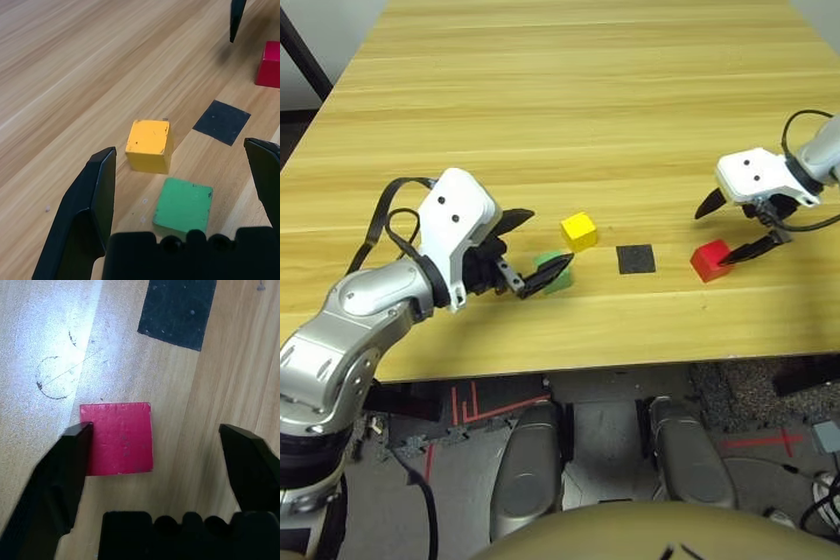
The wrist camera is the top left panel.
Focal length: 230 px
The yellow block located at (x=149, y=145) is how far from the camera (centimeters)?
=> 21.2 centimeters.
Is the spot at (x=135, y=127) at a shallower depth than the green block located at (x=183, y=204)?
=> No.
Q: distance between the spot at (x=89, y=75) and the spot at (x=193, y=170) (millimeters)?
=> 213 millimeters.
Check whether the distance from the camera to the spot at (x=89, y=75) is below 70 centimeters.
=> Yes.
